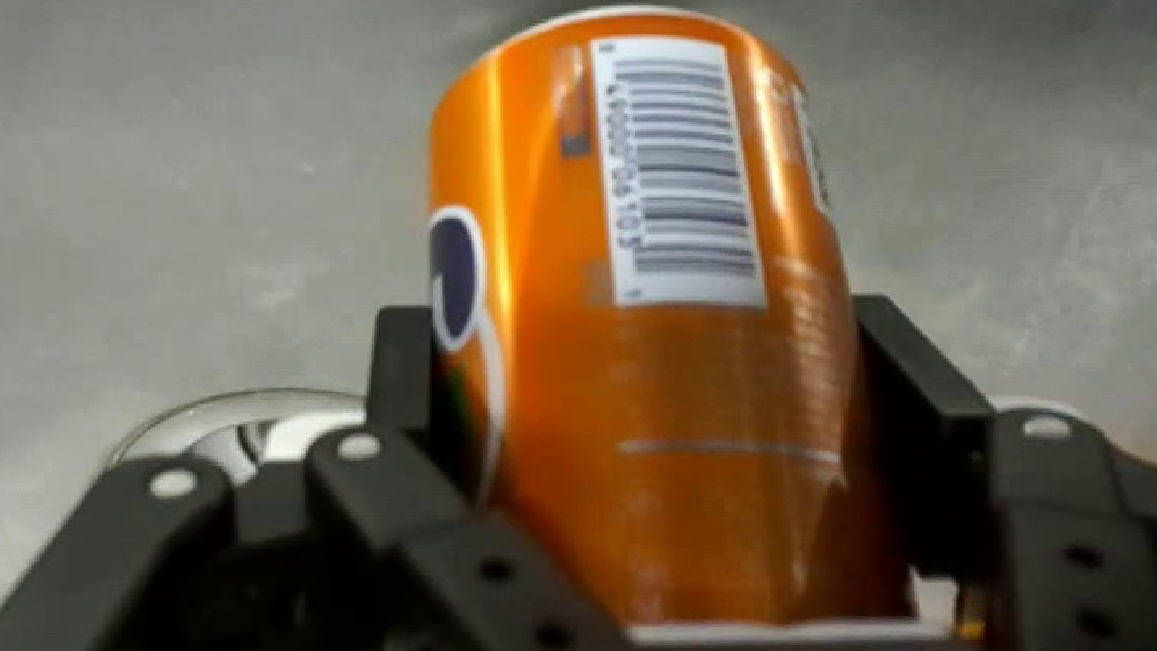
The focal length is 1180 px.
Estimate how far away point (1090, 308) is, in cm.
22.3
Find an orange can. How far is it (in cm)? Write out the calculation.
Pixel: (645, 331)
Opposite edges: (441, 375), (848, 292)
Span in pixels = sqrt((848 - 441)^2 + (375 - 292)^2) = 415 px
Real span ≈ 5.2 cm
Depth = focal length * real span / span in pixels = 1180 * 5.2 / 415 = 14.8 cm
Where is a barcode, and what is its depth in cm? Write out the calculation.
Pixel: (682, 223)
Opposite edges: (603, 182), (744, 165)
Span in pixels = sqrt((744 - 603)^2 + (182 - 165)^2) = 142 px
Real span ≈ 1.8 cm
Depth = focal length * real span / span in pixels = 1180 * 1.8 / 142 = 15.0 cm
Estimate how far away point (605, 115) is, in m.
0.15
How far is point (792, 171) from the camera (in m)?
0.15
